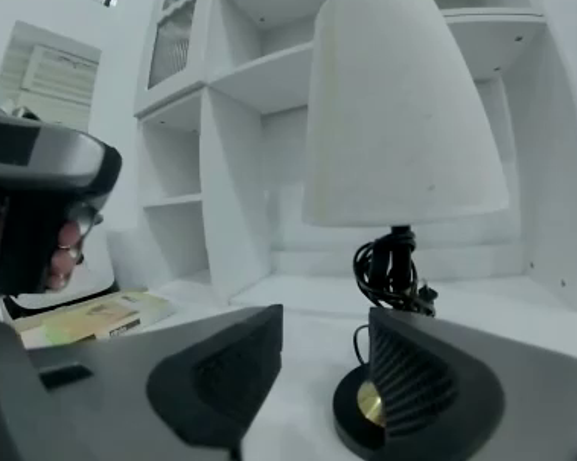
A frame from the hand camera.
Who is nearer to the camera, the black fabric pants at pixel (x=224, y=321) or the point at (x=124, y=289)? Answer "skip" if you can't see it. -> skip
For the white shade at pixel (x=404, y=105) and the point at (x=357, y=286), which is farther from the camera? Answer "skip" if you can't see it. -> The point at (x=357, y=286)
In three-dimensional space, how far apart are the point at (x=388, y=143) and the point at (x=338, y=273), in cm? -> 56.0 cm
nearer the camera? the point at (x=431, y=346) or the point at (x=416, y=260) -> The point at (x=431, y=346)
